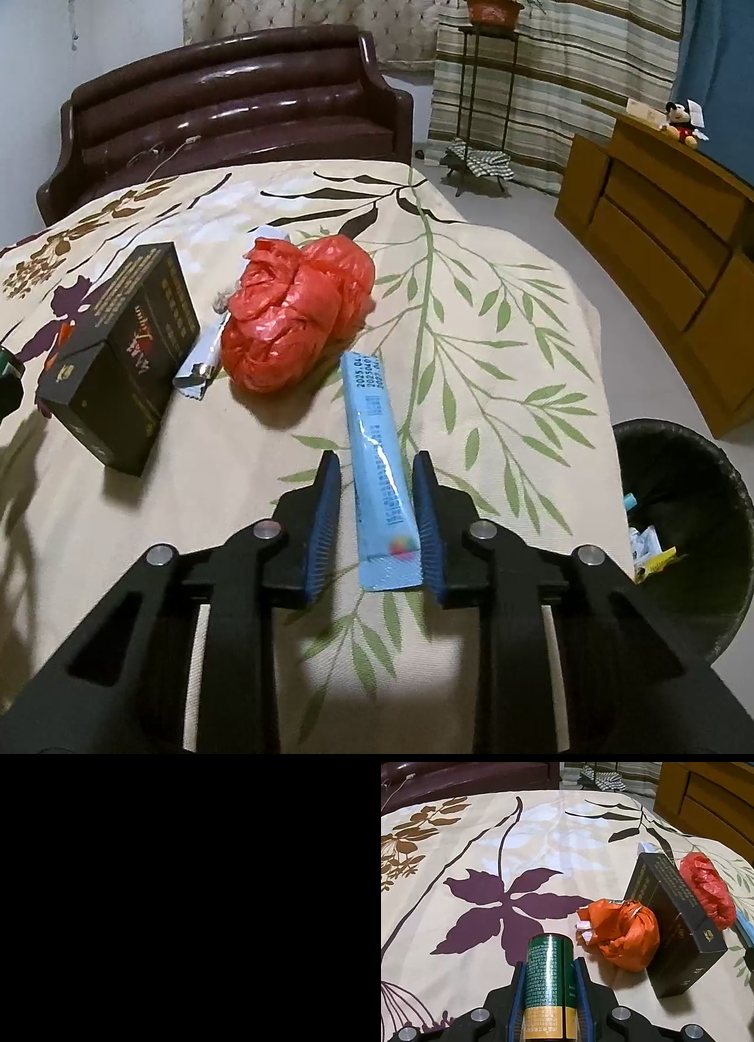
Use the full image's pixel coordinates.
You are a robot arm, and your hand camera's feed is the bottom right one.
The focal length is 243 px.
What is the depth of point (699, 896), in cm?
16.7
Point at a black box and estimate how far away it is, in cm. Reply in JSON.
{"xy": [672, 919], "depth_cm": 12.7}
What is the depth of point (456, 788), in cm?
131.5
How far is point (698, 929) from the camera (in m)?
0.113
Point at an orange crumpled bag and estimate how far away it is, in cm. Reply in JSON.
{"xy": [621, 935], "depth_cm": 14.1}
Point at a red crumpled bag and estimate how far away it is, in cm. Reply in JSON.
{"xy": [706, 884], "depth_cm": 16.4}
